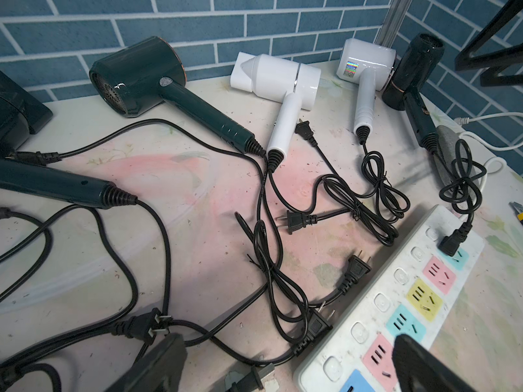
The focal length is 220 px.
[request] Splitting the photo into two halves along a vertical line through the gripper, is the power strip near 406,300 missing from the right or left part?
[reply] left
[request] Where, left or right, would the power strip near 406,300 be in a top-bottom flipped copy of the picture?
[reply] right
